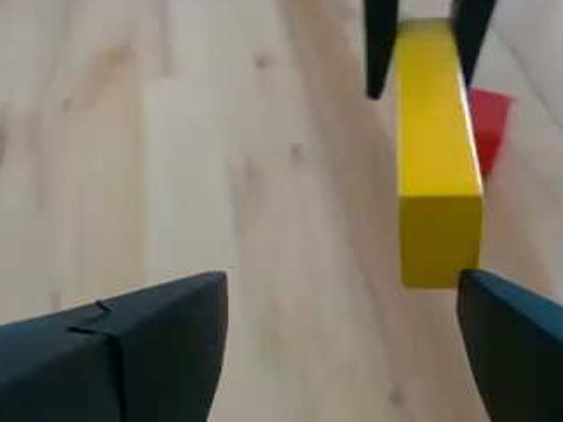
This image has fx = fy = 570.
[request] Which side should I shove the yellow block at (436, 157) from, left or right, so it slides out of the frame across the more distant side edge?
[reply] right
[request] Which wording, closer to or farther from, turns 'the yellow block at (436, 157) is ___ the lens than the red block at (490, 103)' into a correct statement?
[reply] closer to
